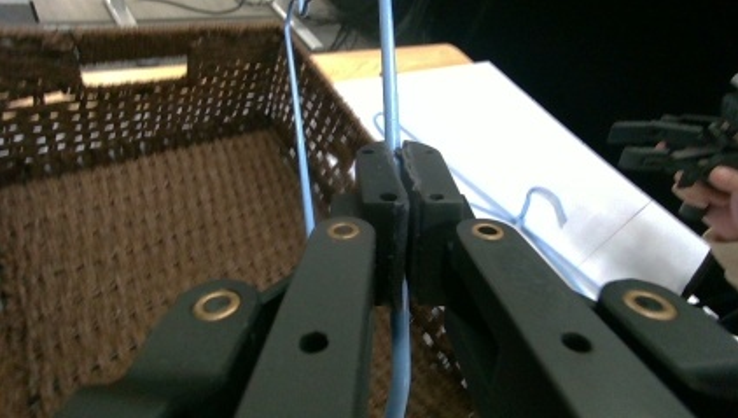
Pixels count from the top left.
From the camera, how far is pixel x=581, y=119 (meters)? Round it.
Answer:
1.09m
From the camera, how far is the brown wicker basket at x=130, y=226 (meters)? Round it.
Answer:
0.31m
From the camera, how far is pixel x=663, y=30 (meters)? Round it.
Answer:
0.90m
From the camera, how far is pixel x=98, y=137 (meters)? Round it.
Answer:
0.33m
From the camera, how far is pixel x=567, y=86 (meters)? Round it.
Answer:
1.10m
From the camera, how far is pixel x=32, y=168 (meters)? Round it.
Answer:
0.31m
